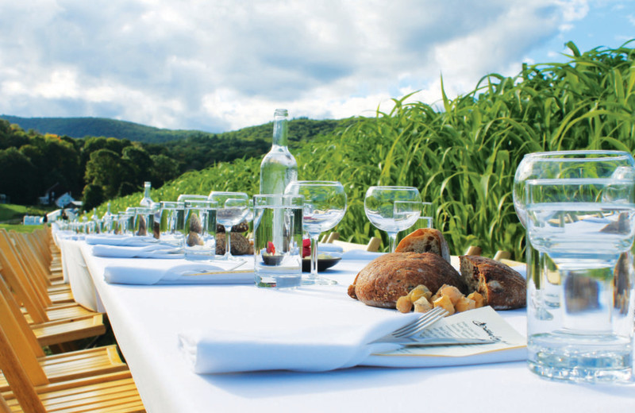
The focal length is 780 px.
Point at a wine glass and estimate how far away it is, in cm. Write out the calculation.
Location: (319, 215)
Opposite edges: (317, 283), (320, 181)
Size in the image = √((320 − 317)² + (283 − 181)²) = 102 px
Actual size ≈ 15.6 cm
Depth = focal length × actual size / size in the image = 780 × 15.6 / 102 = 119.3 cm
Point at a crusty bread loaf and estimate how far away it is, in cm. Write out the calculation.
Location: (402, 277)
Opposite edges: (348, 287), (453, 268)
Size in the image = √((453 − 348)² + (287 − 268)²) = 107 px
Actual size ≈ 12.3 cm
Depth = focal length × actual size / size in the image = 780 × 12.3 / 107 = 89.7 cm
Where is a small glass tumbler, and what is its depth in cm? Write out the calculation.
Location: (278, 240)
Opposite edges: (278, 194), (278, 287)
Size in the image = 287 − 194 = 93 px
Actual size ≈ 13.0 cm
Depth = focal length × actual size / size in the image = 780 × 13.0 / 93 = 109.0 cm
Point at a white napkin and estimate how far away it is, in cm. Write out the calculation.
Location: (288, 346)
Opposite edges: (183, 353), (419, 315)
Size in the image = √((419 − 183)² + (353 − 315)²) = 239 px
Actual size ≈ 19.7 cm
Depth = focal length × actual size / size in the image = 780 × 19.7 / 239 = 64.3 cm
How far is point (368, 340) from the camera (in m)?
0.661
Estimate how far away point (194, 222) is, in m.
1.600
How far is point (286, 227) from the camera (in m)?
1.082
